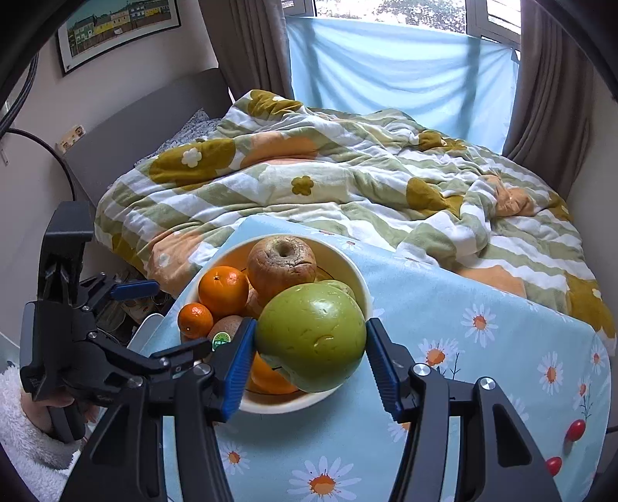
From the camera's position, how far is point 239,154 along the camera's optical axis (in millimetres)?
720

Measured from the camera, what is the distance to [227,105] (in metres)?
1.207

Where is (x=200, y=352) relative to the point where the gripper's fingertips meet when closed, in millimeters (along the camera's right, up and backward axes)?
(-83, -30, -27)

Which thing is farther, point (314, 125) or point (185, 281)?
point (314, 125)

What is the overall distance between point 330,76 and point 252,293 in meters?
1.406

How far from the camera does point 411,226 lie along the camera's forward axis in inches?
21.74

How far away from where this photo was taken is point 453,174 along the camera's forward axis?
67.6 cm

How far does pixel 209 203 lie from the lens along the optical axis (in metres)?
0.674

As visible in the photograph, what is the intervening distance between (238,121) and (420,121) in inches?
38.52

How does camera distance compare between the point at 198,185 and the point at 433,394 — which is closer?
the point at 433,394

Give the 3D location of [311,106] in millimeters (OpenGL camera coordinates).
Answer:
(16, 1014, -1283)

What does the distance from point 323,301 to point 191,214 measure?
696 millimetres

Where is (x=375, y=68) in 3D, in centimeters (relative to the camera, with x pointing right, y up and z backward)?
(36.2, 107.3, -93.7)

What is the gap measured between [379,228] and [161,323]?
19.25 inches

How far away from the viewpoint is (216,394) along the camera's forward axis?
6.9 centimetres

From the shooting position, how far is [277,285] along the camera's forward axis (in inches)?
8.37

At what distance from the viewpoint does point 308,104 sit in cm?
127.8

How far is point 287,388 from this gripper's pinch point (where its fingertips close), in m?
0.080

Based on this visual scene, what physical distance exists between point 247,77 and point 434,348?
1523 mm

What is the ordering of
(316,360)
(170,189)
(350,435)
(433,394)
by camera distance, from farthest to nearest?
(170,189)
(350,435)
(316,360)
(433,394)

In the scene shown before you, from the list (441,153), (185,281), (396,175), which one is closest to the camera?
(185,281)

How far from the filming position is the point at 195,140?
0.840 meters

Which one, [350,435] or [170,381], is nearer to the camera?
[170,381]

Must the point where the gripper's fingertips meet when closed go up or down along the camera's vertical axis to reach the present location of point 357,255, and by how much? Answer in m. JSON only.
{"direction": "up", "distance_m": 0.048}

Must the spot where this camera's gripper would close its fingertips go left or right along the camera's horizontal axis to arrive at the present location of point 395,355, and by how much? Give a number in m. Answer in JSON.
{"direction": "right", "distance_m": 0.033}

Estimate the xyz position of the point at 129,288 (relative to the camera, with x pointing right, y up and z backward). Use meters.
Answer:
(-0.178, -0.024, -0.184)

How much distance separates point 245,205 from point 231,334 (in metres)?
0.542
